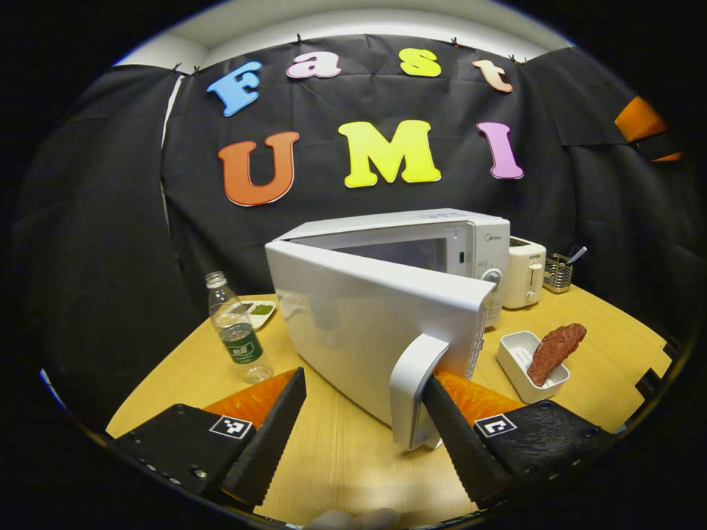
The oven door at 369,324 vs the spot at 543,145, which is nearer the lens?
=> oven door at 369,324
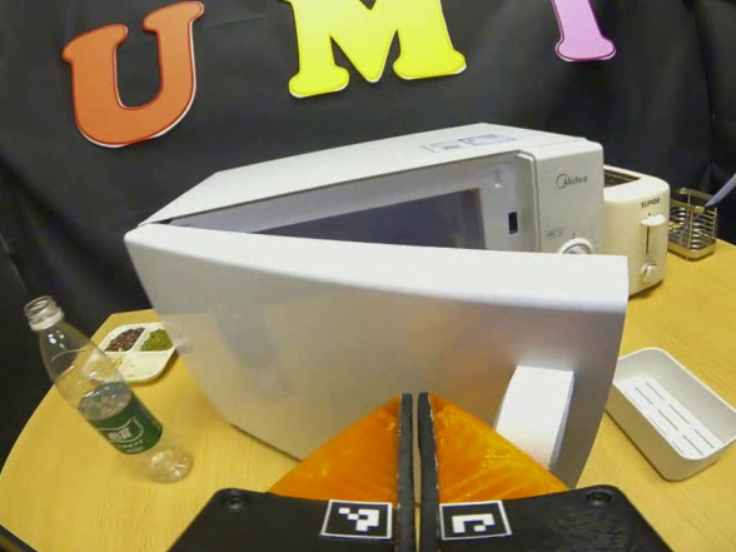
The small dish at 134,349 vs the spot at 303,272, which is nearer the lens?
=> spot at 303,272
